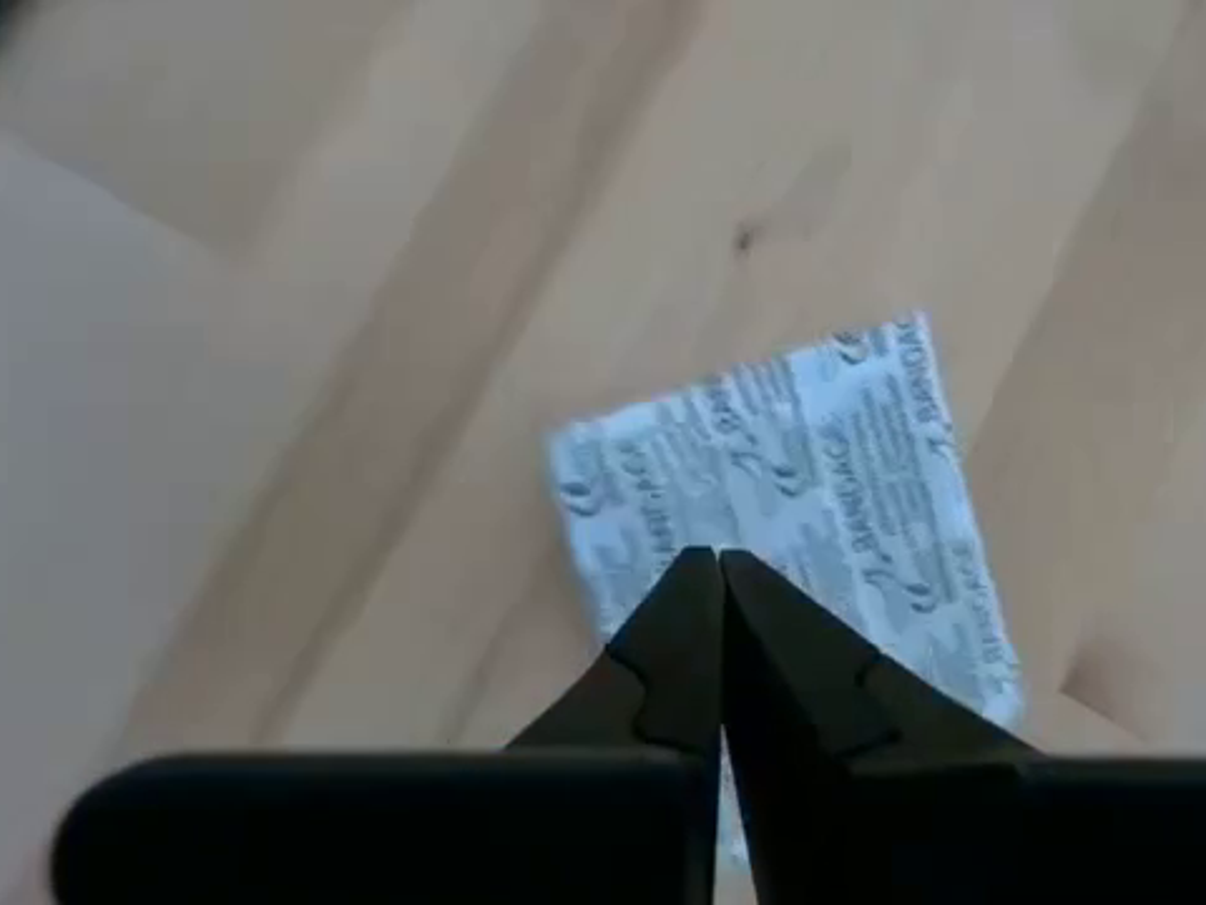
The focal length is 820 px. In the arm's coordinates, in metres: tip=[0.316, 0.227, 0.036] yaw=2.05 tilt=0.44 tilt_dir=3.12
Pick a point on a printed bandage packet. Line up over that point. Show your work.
Printed bandage packet: at (787, 461)
Spot straight below the gripper: (650, 552)
Offset right in the picture ≈ 0.027 m
Offset up in the picture ≈ 0.017 m
Picture right, in the arm's axes = (cos(yaw), sin(yaw)) = (cos(2.05), sin(2.05)) = (-0.461, 0.887)
Picture up, in the arm's axes = (-sin(yaw), cos(yaw)) = (-0.887, -0.461)
Move = offset right * picture right + offset up * picture up = 0.027 * (-0.461, 0.887) + 0.017 * (-0.887, -0.461) = (-0.028, 0.016) m
New position = tip + move = (0.316, 0.227) + (-0.028, 0.016) = (0.288, 0.243) m
Distance to move = sqrt((-0.028)^2 + 0.016^2) = 0.032 m
Already lined up (within 0.02 m)? 0.032 >= 0.02, so no
